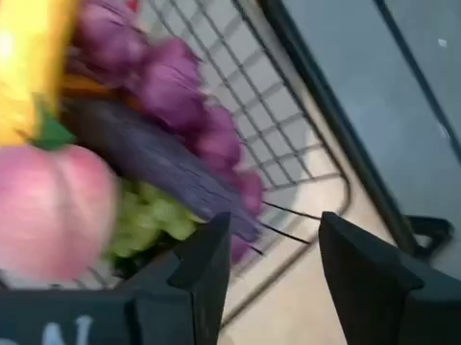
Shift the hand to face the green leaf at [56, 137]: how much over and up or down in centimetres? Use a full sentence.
Along its own axes, the gripper should go toward the green leaf at [56, 137] by 11.4 cm to the left and 1.5 cm up.

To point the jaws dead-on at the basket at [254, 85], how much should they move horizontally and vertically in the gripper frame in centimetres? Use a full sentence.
Lining up the fingers on the basket at [254, 85] means moving them 0.4 cm to the left and 2.4 cm up.

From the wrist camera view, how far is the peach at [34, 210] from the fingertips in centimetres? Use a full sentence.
The peach at [34, 210] is located 11.5 cm from the end effector's fingertips.

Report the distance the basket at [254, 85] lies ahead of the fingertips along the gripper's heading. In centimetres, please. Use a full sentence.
In the pointing direction, the distance still to close between the jaws and the basket at [254, 85] is 27.2 cm.

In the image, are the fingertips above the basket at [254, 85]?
No.

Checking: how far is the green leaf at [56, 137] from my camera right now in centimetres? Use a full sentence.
Along the camera's viewing axis, the green leaf at [56, 137] is 16.6 cm out.

